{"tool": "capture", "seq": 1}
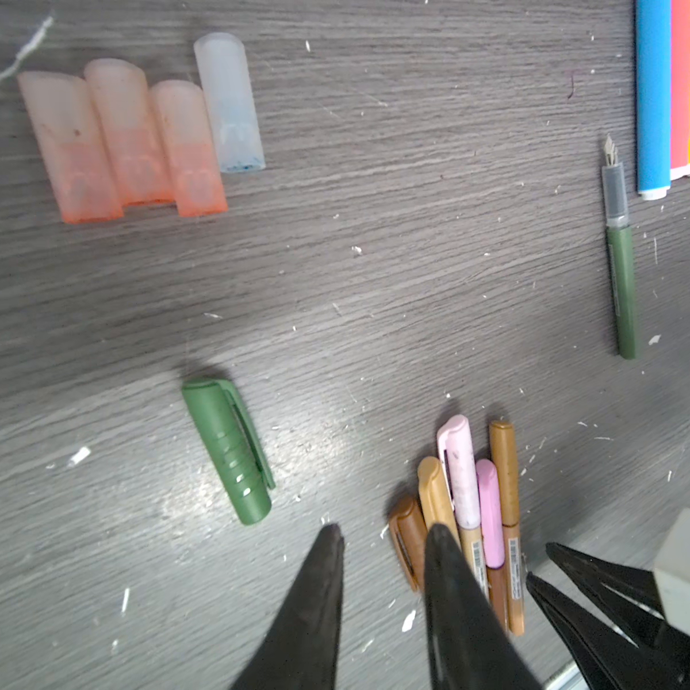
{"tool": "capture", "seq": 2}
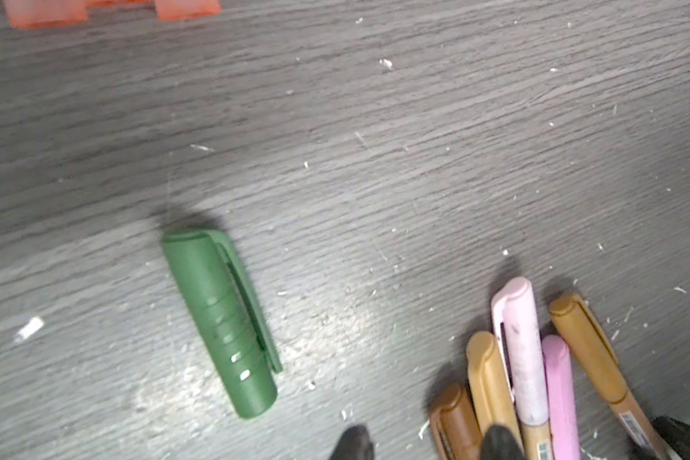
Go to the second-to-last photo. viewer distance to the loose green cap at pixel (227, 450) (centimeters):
14.0
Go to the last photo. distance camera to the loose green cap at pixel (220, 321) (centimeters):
14.3
